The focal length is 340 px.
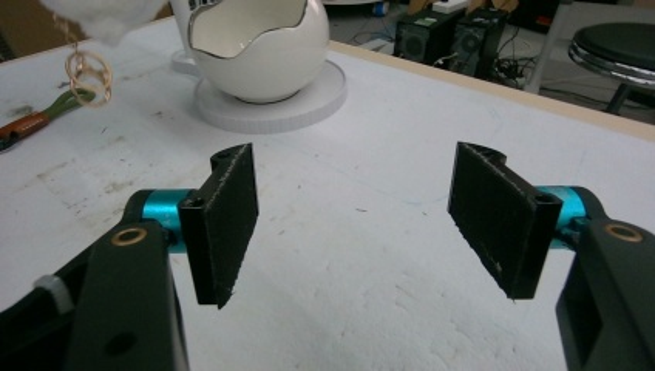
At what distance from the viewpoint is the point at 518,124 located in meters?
0.319

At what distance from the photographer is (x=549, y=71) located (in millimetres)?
1794

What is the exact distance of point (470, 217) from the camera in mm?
102

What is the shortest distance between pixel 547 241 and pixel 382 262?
13.8cm

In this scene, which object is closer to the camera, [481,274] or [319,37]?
[481,274]

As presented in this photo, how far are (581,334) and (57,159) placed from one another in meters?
0.378

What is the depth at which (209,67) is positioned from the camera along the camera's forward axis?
298 mm

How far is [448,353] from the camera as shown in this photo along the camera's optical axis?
168mm

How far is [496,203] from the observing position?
89 mm

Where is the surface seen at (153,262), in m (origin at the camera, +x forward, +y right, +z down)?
(0.063, -0.033, 0.015)

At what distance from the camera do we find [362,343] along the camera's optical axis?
17.3cm

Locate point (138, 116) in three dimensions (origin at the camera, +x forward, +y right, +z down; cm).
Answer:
(35.3, -19.9, -7.2)

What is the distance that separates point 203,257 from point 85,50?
0.586m

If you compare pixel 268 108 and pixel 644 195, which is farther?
pixel 268 108

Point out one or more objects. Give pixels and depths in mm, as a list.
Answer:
- white egg-shaped bowl (258, 47): 273 mm

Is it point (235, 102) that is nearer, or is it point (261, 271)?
point (261, 271)

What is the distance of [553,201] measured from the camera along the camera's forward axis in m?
0.074

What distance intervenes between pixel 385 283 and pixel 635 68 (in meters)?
0.874
